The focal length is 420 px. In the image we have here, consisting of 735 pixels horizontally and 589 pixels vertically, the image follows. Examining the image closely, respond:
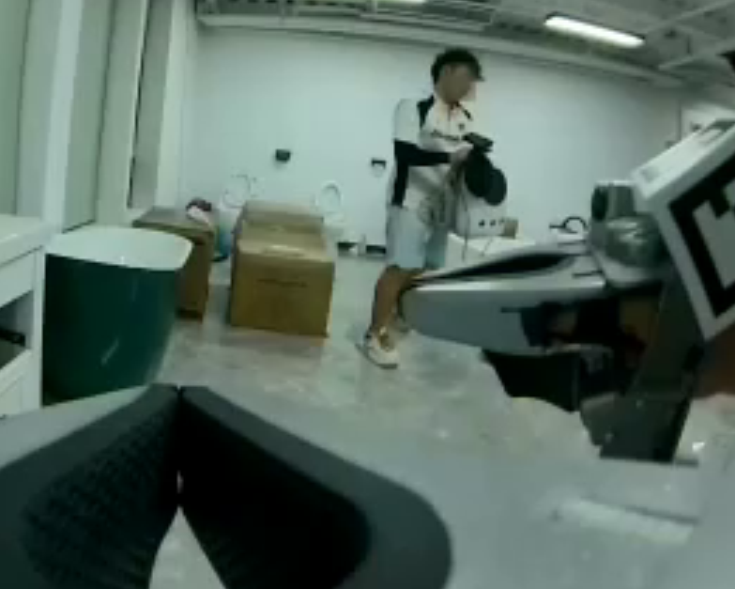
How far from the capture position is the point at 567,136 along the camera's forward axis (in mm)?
5272

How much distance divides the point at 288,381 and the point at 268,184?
3.036 metres

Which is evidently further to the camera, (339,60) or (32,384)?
(339,60)

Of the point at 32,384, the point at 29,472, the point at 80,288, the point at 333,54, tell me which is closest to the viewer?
the point at 29,472

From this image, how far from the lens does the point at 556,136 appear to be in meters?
5.239

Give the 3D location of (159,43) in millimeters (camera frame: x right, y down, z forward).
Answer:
(-1570, -2038, 2766)

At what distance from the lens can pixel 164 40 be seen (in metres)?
2.773

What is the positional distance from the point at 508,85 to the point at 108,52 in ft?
14.679

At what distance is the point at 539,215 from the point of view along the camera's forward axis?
17.950 ft

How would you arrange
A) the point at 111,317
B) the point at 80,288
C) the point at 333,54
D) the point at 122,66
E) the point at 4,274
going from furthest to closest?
the point at 333,54, the point at 122,66, the point at 111,317, the point at 80,288, the point at 4,274

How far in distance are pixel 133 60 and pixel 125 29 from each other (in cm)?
23.3

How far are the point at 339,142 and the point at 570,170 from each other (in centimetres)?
291.5

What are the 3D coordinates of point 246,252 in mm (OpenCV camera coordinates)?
(-674, -229, 2398)

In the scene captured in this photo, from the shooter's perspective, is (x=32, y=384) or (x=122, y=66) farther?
(x=122, y=66)

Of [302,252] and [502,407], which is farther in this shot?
[302,252]

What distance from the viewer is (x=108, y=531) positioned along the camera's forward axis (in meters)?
0.077

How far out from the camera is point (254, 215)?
9.180 feet

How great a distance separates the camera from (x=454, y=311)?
0.211m

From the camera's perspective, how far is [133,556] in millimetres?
89

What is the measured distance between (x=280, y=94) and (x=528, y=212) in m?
3.274

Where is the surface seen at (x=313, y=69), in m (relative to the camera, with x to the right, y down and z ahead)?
(-0.448, -2.455, 4.341)

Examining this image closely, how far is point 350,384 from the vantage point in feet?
7.338

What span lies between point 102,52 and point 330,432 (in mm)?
2903
